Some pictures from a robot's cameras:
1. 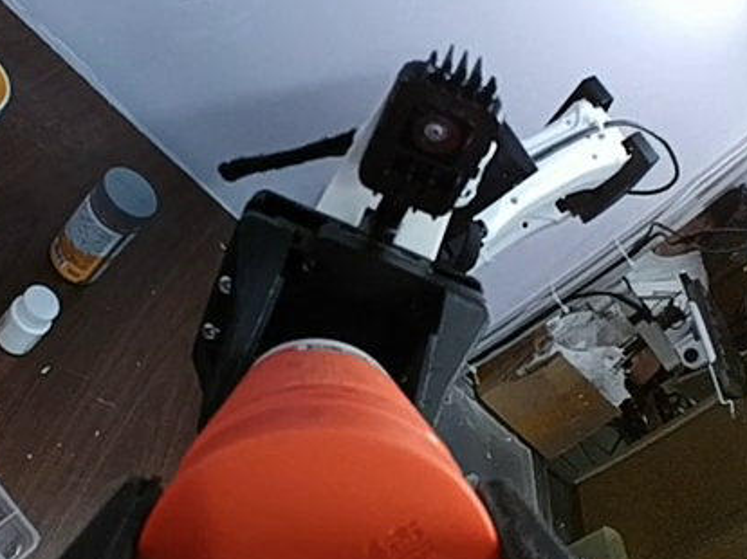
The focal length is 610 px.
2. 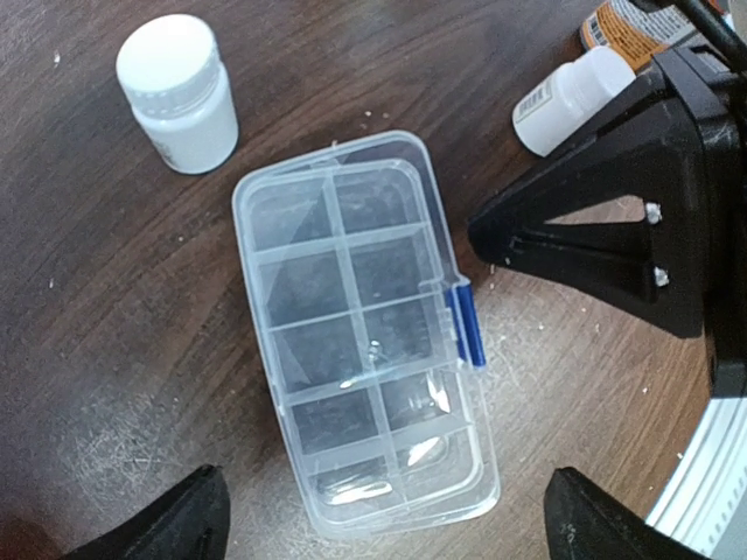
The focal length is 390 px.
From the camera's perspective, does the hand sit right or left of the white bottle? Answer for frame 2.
Right.
